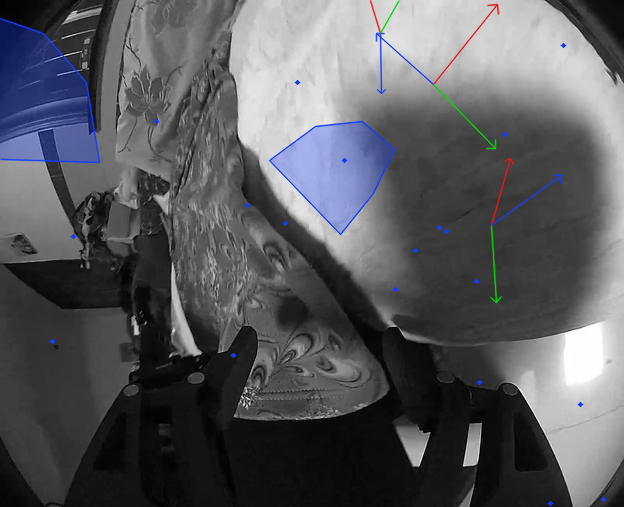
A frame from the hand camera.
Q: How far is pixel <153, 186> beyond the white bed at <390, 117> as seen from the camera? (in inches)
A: Just about 29 inches.
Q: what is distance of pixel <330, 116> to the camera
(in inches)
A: Around 3 inches.
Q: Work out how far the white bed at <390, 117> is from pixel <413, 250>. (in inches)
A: My estimate is 2 inches.
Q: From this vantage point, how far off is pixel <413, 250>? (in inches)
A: 3 inches or so.
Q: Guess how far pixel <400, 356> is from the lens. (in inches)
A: Roughly 3 inches.
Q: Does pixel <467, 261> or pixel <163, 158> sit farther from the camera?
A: Pixel <163, 158> is more distant.
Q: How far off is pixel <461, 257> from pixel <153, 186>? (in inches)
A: About 42 inches.
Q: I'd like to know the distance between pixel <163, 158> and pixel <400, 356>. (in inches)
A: Around 28 inches, point to point.
